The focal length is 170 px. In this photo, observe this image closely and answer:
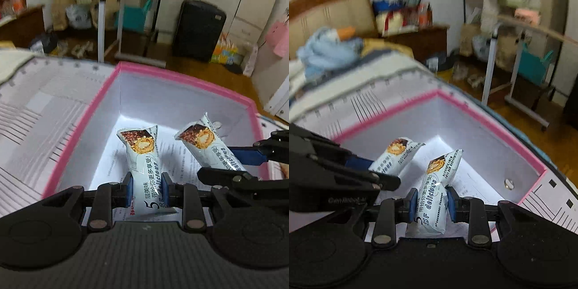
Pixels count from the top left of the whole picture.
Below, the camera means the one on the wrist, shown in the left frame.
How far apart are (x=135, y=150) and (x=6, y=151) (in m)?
0.240

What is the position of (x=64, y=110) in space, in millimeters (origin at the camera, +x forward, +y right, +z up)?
(276, -147, 61)

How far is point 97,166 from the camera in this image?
22.9 cm

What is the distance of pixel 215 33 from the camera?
40.04 inches

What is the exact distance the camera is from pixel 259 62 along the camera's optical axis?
1143 mm

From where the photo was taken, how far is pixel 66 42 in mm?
1118

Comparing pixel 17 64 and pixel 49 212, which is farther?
pixel 17 64

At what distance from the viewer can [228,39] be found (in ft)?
3.920

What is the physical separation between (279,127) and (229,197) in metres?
0.430

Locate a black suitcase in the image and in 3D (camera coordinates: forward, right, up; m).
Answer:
(199, 29), at (1.016, 0.430, 0.893)

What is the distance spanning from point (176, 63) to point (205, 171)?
1274 mm

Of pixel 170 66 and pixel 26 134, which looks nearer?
pixel 26 134

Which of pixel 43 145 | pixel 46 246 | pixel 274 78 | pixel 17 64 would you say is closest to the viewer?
pixel 46 246

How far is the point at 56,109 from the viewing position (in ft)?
0.905

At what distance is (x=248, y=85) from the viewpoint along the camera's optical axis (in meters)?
1.250

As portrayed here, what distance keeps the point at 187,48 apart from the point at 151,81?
1.252 meters

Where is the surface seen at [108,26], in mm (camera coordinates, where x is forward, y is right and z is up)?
(1018, -281, 900)

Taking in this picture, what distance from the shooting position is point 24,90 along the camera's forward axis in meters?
0.299

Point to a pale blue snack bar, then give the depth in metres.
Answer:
[144, 160], 0.142 metres
